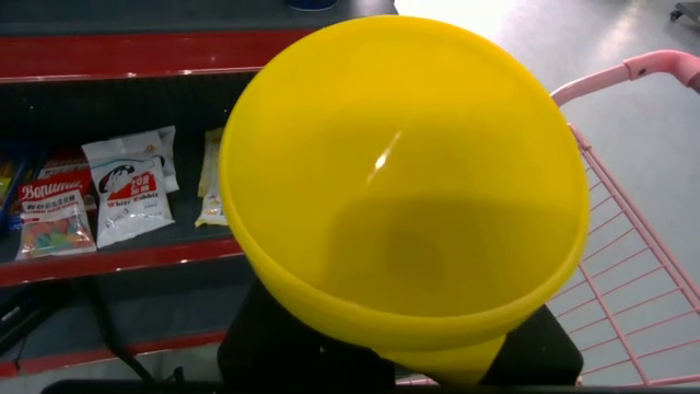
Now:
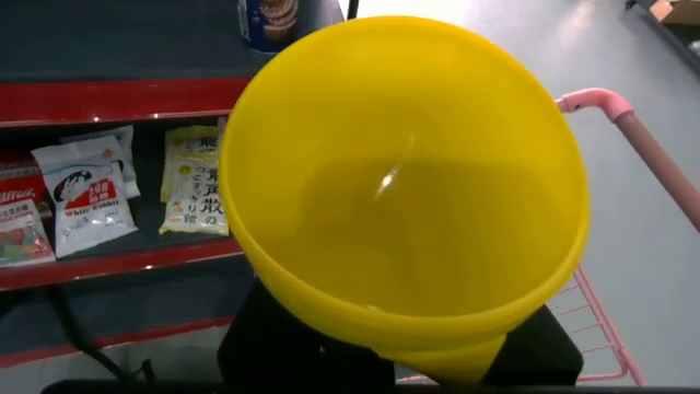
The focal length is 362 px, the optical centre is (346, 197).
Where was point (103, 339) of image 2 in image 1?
[139, 345]
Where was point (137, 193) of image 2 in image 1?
[176, 187]
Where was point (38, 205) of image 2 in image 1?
[85, 197]
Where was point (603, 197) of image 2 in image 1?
[663, 210]
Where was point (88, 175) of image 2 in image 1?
[131, 169]
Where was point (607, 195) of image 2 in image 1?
[668, 208]
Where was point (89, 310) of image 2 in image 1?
[126, 314]
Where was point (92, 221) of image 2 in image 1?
[132, 213]
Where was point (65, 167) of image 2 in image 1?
[110, 162]
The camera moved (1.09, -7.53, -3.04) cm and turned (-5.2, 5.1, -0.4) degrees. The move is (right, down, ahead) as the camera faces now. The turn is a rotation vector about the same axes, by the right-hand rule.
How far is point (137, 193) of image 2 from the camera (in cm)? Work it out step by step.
Match in image 1: (176, 187)
Lens distortion: small
With the camera's turn undone = (176, 187) rotated by (5.2, -5.1, 0.4) degrees = (134, 151)
Parallax in y = 151 − 193 = -42 px
Pixels from centre = 151 − 197 = -46 px
Depth = (focal length × move down − pixels from centre × move ahead) / parallax = (362 × (-7.53) − (-46) × (-3.04)) / (-42) = (-2725.86 − 139.84) / (-42) = -2865.7 / (-42) = 68.2 cm
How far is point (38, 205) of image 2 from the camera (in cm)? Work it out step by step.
Match in image 1: (85, 197)
Lens distortion: small
With the camera's turn undone = (85, 197) rotated by (5.2, -5.1, 0.4) degrees = (31, 161)
Parallax in y = 161 − 205 = -44 px
Pixels from centre = 161 − 197 = -36 px
Depth = (focal length × move down − pixels from centre × move ahead) / parallax = (362 × (-7.53) − (-36) × (-3.04)) / (-44) = (-2725.86 − 109.44) / (-44) = -2835.3 / (-44) = 64.4 cm
